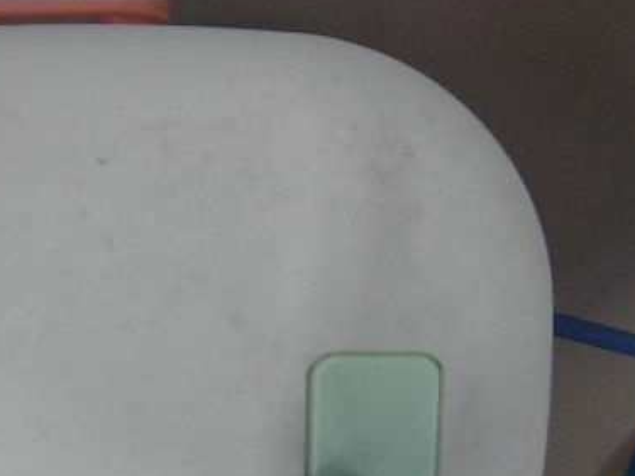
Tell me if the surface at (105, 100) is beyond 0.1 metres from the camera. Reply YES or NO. YES
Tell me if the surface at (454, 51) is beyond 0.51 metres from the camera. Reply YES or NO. NO
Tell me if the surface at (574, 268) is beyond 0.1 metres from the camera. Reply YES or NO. YES
